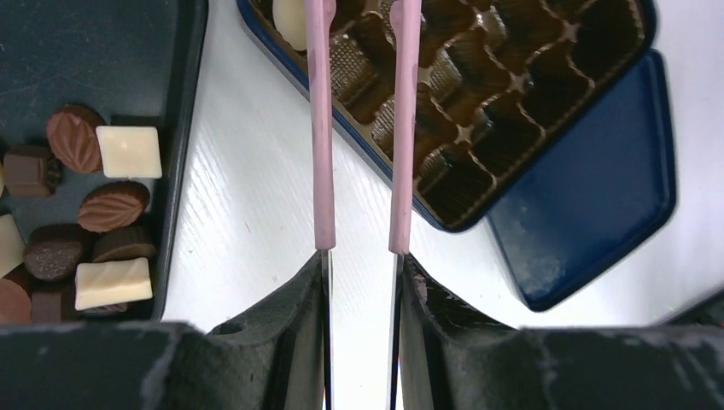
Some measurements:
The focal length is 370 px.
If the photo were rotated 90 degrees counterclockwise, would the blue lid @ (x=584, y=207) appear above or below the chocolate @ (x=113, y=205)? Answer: above
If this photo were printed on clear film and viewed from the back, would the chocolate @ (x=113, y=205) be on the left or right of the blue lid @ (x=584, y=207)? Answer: right
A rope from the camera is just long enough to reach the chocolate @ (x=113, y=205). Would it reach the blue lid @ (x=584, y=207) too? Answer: no
